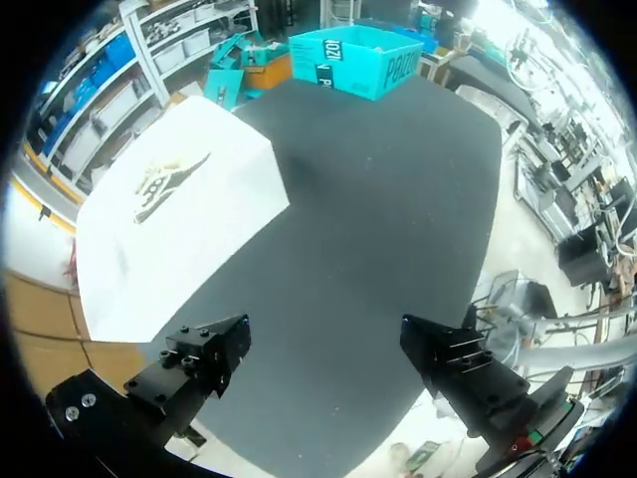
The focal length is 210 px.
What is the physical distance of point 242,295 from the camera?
0.957 ft

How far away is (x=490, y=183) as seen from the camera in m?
0.371

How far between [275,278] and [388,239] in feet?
0.603

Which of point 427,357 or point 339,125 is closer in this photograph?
point 427,357

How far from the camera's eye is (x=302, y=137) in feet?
1.313

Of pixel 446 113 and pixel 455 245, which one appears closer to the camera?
pixel 455 245

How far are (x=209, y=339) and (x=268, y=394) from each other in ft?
0.823

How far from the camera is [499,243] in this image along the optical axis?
1.084m

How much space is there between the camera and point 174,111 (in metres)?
0.265

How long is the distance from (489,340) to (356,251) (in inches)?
40.99

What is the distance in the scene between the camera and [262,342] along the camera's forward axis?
269 mm

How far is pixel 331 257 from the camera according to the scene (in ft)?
1.023

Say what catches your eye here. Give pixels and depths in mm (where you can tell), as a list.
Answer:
- teal box [363, 60]
- white box [189, 229]: 200 mm
- sneaker [165, 179]: 198 mm

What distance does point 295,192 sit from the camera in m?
0.351

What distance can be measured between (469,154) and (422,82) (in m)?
0.395

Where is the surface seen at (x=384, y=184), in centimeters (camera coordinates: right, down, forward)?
(10.8, -10.9, 35.7)

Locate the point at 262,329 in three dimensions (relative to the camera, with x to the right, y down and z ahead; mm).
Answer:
(-89, 120, 276)
